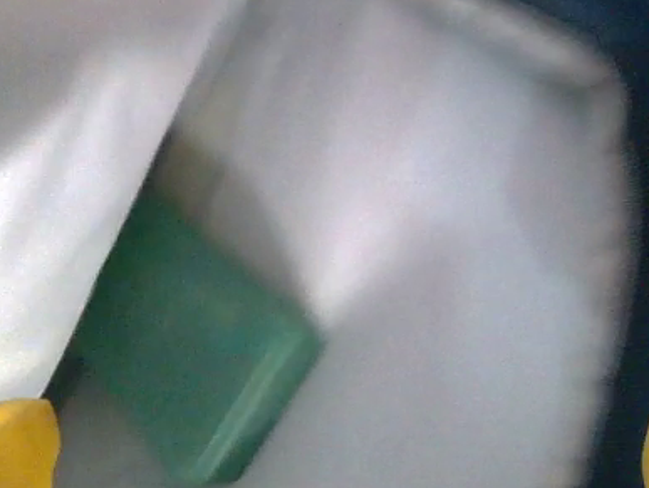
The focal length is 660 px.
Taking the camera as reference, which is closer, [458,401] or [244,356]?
[458,401]

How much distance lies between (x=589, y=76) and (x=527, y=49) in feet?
0.09

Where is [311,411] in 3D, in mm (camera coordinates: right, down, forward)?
(-5, 60, 243)

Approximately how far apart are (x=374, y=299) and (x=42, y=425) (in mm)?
154

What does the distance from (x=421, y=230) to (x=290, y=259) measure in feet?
0.20

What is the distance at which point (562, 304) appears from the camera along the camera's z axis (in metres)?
0.19

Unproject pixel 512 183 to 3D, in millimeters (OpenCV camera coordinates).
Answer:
(62, -20, 214)

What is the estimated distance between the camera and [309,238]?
264 mm

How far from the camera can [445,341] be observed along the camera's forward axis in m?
0.21

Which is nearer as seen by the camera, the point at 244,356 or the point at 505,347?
the point at 505,347

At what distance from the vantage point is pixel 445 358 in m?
0.21

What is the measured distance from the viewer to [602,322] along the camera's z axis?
18.2 cm

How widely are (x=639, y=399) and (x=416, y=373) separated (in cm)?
7.2

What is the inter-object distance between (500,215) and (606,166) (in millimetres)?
37

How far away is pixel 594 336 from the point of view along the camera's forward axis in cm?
18.3

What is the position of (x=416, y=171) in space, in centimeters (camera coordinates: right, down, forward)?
(3.4, -2.7, 24.0)

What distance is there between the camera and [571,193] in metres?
0.20

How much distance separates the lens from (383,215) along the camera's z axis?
0.24 metres

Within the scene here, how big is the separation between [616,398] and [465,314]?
0.177 feet

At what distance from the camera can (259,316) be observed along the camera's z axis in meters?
0.25
